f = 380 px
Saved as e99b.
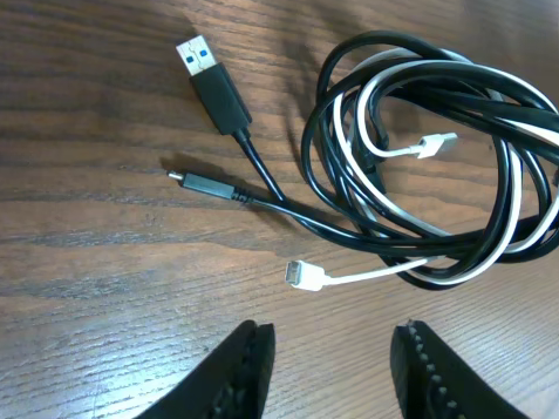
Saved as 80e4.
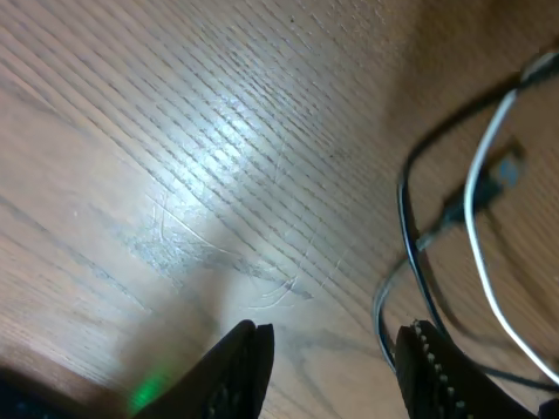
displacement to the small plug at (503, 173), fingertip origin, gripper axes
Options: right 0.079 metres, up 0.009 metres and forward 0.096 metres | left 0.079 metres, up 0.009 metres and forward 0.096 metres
right 0.079 metres, up 0.009 metres and forward 0.096 metres
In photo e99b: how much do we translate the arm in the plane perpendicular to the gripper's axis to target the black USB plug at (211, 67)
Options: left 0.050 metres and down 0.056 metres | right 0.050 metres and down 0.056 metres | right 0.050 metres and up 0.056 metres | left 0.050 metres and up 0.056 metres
left 0.050 metres and up 0.056 metres
